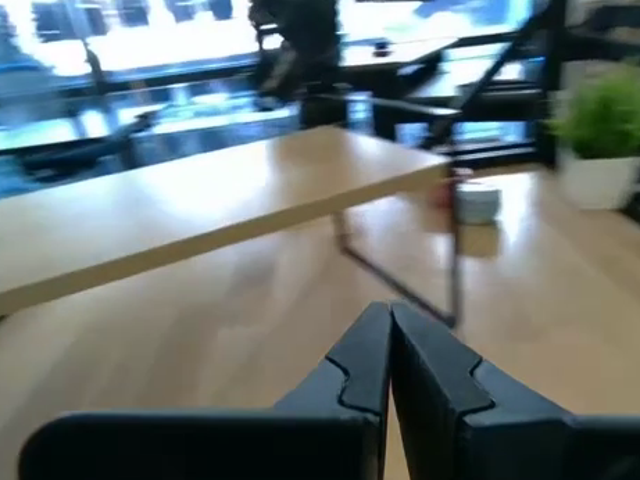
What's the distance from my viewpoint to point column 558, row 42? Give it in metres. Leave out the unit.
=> 0.647
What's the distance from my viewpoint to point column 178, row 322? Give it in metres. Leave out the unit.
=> 0.441
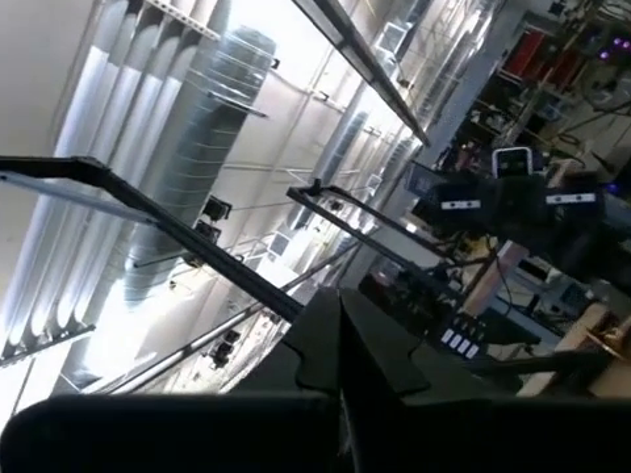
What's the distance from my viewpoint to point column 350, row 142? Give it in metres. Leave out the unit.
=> 4.566
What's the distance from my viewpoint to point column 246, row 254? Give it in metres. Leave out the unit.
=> 4.655
